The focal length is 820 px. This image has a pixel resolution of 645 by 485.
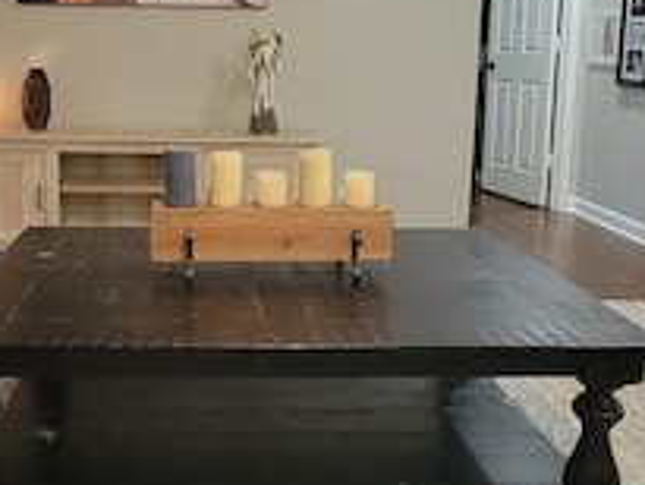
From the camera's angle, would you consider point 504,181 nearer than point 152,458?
No

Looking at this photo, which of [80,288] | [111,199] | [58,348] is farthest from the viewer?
[111,199]

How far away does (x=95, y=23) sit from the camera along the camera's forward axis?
390 centimetres

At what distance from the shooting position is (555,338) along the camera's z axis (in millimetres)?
1622

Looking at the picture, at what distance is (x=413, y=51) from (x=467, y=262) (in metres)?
2.28

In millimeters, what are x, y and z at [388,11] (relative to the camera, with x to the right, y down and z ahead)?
(312, -1178, 4119)

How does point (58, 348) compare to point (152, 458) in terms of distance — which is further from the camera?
point (152, 458)

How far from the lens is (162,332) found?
5.07 feet

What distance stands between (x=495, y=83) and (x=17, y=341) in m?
5.33

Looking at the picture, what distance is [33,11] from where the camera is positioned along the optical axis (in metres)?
3.84

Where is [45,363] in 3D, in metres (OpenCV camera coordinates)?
(-0.50, 0.21, 1.45)

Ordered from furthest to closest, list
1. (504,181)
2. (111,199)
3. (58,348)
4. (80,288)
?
(504,181), (111,199), (80,288), (58,348)

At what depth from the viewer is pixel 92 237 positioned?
2.25 meters

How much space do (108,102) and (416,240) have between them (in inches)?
87.7

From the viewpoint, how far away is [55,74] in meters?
3.93

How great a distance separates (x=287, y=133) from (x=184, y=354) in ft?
8.83

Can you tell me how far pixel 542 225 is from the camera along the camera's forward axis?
521 centimetres

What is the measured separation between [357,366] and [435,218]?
114 inches

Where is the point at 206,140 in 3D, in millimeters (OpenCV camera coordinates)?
(-558, -484, 3745)

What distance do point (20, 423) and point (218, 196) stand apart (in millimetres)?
714

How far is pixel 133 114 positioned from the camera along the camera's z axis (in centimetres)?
403

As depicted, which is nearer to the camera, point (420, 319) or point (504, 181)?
point (420, 319)

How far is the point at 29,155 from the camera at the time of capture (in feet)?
11.8
